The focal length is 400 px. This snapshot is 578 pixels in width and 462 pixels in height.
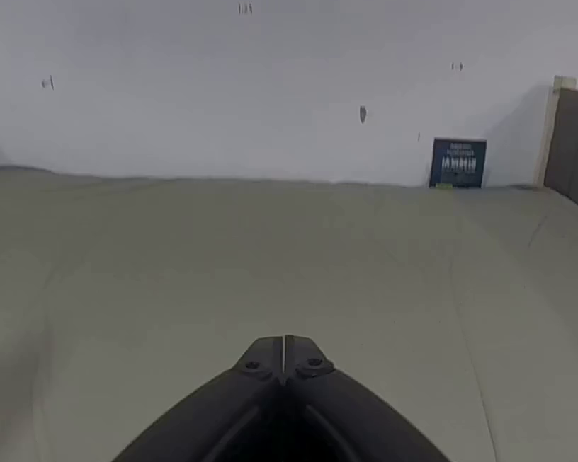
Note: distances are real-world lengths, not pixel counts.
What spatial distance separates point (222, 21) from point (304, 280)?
757 millimetres

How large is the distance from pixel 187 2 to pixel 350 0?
1.481ft

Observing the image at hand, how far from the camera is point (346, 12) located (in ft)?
3.156

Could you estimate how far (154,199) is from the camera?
3.040ft

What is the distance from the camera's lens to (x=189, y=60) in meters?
1.029

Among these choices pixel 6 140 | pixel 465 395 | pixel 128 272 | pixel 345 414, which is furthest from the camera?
pixel 6 140

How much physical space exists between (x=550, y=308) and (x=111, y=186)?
1.006 m

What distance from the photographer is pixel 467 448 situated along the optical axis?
0.362 metres

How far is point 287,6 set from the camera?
3.145 ft

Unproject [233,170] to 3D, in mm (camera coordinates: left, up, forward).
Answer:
(164, 178, 1166)

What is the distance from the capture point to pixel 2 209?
81.0 cm

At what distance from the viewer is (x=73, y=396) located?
397 millimetres

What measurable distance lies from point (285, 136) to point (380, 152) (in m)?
0.279

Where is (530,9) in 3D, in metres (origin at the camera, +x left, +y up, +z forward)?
(-0.722, 0.625, 0.919)

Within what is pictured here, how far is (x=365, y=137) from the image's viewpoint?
1.116 metres

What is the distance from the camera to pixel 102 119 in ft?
3.635

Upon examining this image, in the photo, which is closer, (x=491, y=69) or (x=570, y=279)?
(x=570, y=279)

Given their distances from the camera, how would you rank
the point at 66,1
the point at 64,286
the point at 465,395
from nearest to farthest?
the point at 465,395 < the point at 64,286 < the point at 66,1

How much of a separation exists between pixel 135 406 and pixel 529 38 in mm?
1285

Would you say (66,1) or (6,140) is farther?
(6,140)

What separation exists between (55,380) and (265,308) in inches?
11.85

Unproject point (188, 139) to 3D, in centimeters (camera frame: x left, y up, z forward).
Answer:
(29.4, 26.5, 112.7)

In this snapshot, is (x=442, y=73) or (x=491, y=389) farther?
(x=442, y=73)
